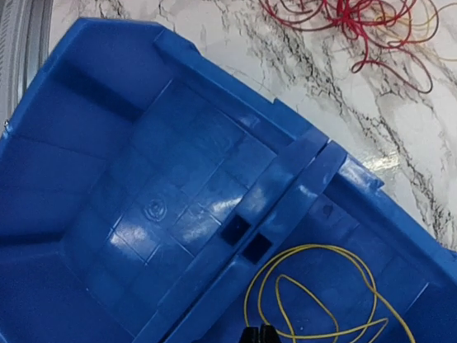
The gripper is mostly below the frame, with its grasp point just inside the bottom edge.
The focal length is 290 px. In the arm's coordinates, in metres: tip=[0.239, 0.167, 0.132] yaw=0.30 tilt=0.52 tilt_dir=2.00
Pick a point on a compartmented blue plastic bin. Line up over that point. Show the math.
Compartmented blue plastic bin: at (157, 180)
Where the gripper would land: (260, 339)
Error right in the picture ~ -0.090 m
Error up in the picture ~ 0.072 m
Picture right, in the arm's axes = (cos(yaw), sin(yaw)) = (cos(0.30), sin(0.30)) = (0.955, 0.296)
Picture up, in the arm's axes = (-sin(yaw), cos(yaw)) = (-0.296, 0.955)
Move = error right * picture right + error up * picture up = -0.090 * (0.955, 0.296) + 0.072 * (-0.296, 0.955) = (-0.107, 0.042) m
Goal = tip + move = (0.239, 0.167) + (-0.107, 0.042) = (0.132, 0.209) m
Distance to move = sqrt((-0.107)**2 + 0.042**2) = 0.115 m
Lined up before the move (within 0.02 m)? 0.115 >= 0.02, so no
